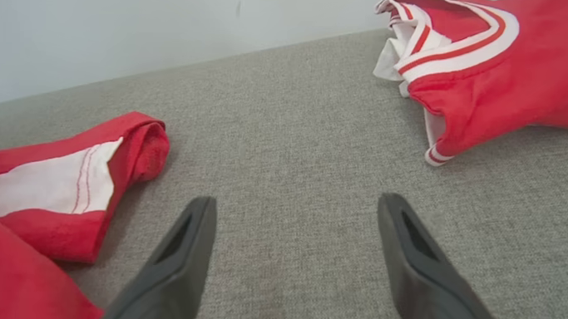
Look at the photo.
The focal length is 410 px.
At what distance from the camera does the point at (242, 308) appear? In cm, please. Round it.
Approximately 15 cm.
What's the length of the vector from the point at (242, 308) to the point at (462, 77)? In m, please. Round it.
Approximately 0.14 m.
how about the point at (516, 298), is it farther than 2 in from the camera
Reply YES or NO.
YES.
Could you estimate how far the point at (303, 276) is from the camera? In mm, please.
Approximately 159 mm.
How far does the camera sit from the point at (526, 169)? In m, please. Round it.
Approximately 0.17 m.
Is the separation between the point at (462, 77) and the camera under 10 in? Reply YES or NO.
YES.
